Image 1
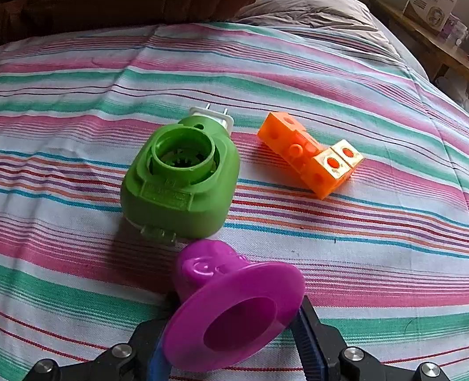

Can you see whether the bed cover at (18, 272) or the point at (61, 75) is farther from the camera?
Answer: The point at (61, 75)
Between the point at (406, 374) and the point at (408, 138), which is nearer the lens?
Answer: The point at (406, 374)
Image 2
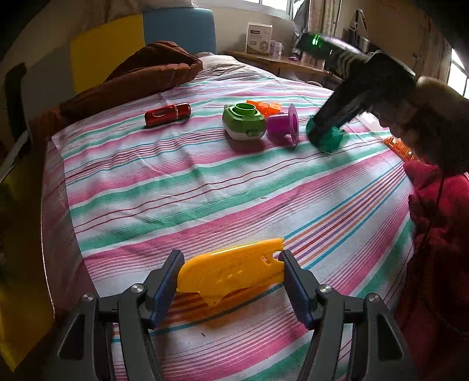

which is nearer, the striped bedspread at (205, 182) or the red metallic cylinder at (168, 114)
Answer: The striped bedspread
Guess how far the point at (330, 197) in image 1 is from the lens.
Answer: Approximately 16.3 cm
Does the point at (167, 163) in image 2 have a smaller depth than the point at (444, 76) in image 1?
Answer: Yes
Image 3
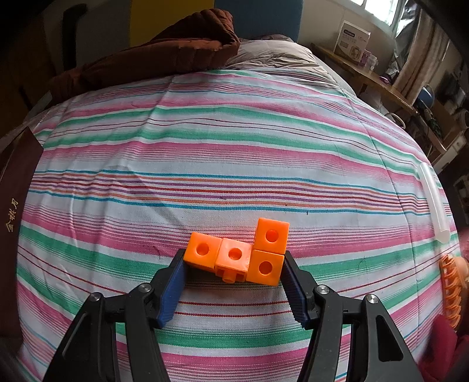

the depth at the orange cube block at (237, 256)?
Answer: Approximately 10.4 cm
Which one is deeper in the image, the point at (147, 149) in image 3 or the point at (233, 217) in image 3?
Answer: The point at (147, 149) in image 3
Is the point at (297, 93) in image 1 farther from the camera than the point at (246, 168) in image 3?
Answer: Yes
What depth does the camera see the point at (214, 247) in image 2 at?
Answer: Approximately 13.1 cm
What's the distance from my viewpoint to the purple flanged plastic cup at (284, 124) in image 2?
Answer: Approximately 21.8 cm
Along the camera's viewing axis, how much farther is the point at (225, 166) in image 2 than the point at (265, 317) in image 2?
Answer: Approximately 9.1 cm
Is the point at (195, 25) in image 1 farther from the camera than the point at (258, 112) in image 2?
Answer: Yes
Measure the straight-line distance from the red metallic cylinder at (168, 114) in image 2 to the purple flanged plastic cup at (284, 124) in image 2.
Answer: Approximately 16.9 cm
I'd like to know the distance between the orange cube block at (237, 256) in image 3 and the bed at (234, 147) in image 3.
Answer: Approximately 10.8 cm
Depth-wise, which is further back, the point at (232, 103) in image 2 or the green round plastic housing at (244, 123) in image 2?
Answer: The point at (232, 103) in image 2
